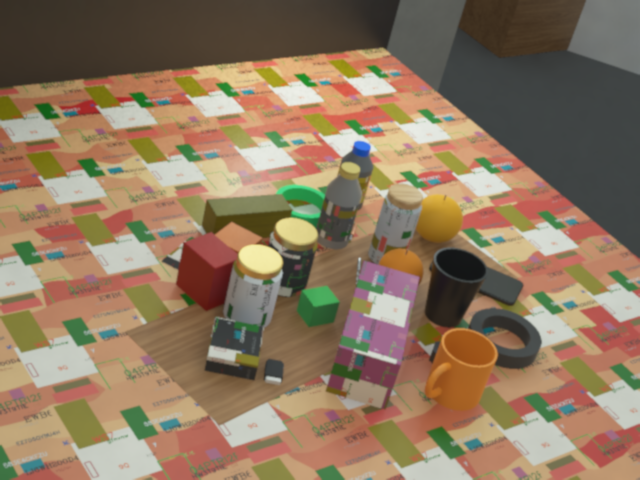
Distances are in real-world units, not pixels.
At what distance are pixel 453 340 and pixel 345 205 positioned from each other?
0.30 meters

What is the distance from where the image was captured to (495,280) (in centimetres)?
184.8

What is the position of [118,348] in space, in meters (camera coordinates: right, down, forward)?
(-0.272, 0.147, 1.540)

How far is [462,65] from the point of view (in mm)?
4479

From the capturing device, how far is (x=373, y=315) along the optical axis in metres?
1.58

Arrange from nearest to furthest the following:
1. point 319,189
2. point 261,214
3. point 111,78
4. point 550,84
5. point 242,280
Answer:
point 242,280
point 261,214
point 319,189
point 111,78
point 550,84

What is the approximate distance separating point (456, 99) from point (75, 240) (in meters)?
2.71

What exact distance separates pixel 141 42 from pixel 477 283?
0.84 meters

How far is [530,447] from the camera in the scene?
1557 mm

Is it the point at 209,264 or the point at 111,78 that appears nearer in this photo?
the point at 209,264

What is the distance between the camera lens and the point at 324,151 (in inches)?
81.91

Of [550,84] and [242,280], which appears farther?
[550,84]

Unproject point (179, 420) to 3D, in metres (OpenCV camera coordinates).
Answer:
(-0.180, 0.231, 1.456)

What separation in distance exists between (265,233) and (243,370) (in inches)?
13.23

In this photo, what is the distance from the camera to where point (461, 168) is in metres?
2.14

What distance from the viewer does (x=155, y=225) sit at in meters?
1.78

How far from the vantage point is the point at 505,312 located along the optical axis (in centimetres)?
175.6

